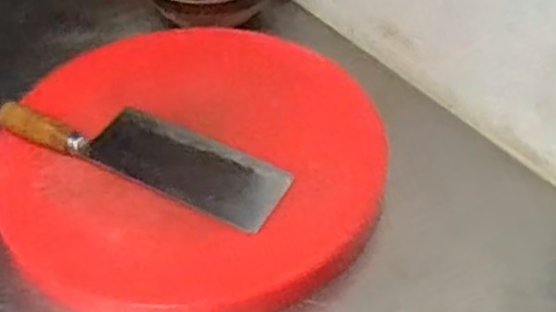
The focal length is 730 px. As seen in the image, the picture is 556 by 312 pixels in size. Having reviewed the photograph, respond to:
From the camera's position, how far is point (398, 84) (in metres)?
0.914

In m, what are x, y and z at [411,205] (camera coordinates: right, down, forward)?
(0.134, 0.050, 0.745)

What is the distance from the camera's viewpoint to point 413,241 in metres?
0.711

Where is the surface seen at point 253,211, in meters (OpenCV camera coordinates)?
(-0.023, 0.053, 0.697)

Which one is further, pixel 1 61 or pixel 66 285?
pixel 1 61

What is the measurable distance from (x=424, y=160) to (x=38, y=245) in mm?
408

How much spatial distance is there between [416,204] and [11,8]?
62.6cm

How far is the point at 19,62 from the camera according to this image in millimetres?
960

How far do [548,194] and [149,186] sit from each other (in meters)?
0.410

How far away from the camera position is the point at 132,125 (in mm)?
751

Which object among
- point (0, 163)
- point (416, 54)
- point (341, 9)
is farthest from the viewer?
point (341, 9)

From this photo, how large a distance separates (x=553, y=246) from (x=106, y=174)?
0.443 m

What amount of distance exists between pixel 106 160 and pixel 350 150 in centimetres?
25.0

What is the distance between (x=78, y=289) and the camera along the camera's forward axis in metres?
0.650

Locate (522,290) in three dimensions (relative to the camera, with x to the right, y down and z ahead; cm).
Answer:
(22.9, 12.6, 69.5)

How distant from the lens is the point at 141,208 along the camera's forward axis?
692 millimetres

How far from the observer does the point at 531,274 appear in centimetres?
70.6

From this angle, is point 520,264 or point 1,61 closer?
point 520,264

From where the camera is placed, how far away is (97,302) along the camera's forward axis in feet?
2.127

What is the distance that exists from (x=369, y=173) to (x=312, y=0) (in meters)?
0.366

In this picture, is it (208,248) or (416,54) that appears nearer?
(208,248)

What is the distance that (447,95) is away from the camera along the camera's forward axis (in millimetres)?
861

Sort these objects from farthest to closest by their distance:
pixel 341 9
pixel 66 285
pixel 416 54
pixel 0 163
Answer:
pixel 341 9 → pixel 416 54 → pixel 0 163 → pixel 66 285
